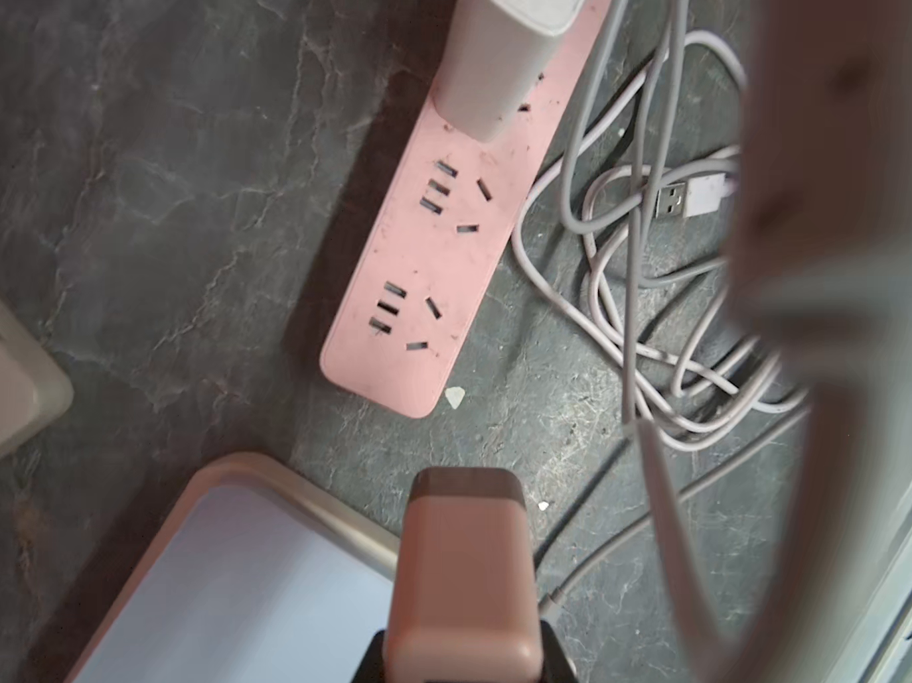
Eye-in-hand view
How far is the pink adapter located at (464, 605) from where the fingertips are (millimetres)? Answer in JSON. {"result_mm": 28}
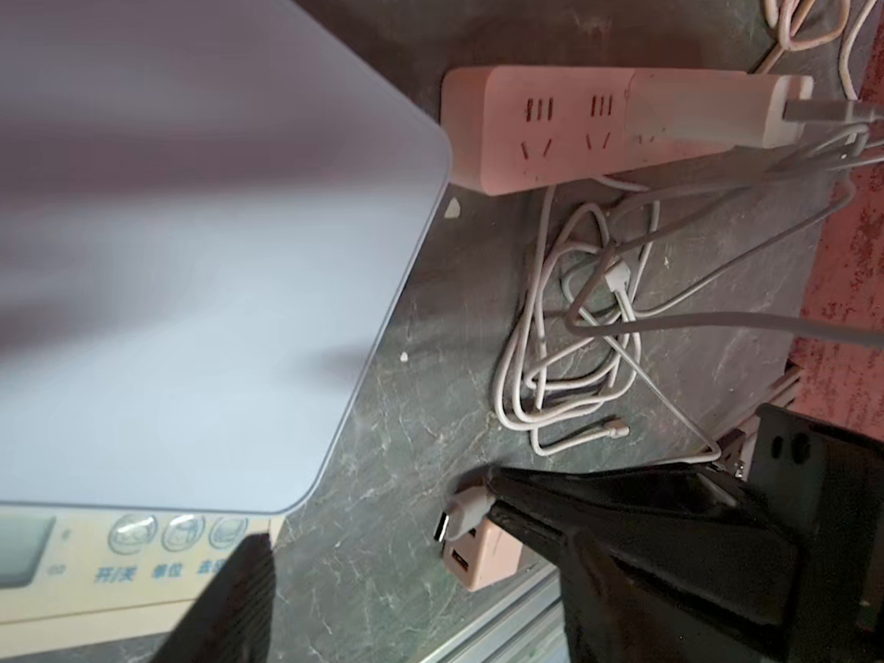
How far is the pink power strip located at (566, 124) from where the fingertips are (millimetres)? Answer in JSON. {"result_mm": 173}
